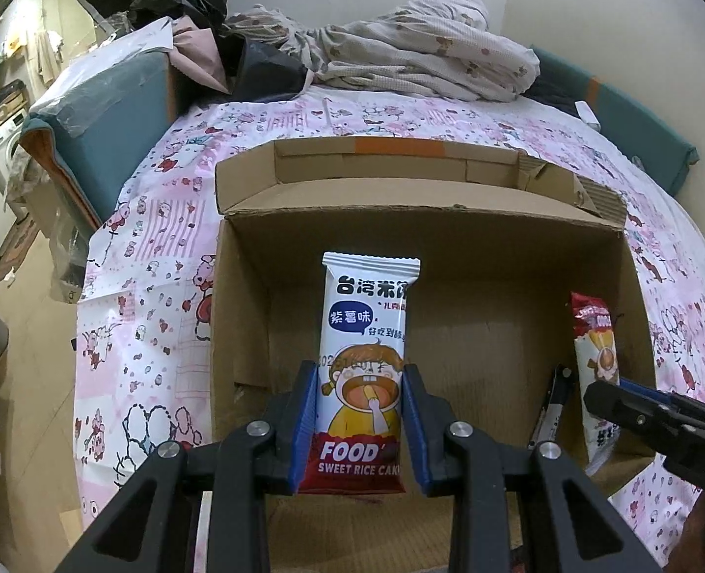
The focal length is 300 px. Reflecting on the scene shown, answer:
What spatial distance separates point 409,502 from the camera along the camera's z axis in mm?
179

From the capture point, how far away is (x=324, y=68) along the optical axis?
2.462 ft

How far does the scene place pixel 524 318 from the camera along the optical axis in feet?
0.78

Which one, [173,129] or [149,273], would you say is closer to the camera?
[149,273]

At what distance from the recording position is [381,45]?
0.68m

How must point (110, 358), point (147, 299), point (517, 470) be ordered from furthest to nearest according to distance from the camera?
point (147, 299) → point (110, 358) → point (517, 470)

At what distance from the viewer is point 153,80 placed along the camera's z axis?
418 millimetres

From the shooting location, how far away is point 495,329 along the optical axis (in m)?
0.23

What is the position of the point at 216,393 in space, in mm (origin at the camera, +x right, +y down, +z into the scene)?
(-59, 45, 114)

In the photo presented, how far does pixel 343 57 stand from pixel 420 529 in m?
1.05

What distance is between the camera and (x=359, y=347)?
0.11m

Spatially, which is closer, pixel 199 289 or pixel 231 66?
pixel 199 289

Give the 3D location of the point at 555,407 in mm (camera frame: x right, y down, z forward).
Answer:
(174, 102, 200)

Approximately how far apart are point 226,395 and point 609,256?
0.28 meters

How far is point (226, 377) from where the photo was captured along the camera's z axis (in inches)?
5.05

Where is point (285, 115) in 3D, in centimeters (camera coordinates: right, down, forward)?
(-14.6, -37.3, 57.4)

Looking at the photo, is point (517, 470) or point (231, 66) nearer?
point (517, 470)

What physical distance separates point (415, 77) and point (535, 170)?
608 mm

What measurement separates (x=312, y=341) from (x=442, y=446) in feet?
0.53

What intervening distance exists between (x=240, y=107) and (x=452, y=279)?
65.1cm

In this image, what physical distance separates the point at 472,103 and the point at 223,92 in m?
0.70

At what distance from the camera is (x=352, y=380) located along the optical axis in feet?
0.36

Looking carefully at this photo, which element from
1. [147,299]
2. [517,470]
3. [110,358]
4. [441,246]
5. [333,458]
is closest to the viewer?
[517,470]
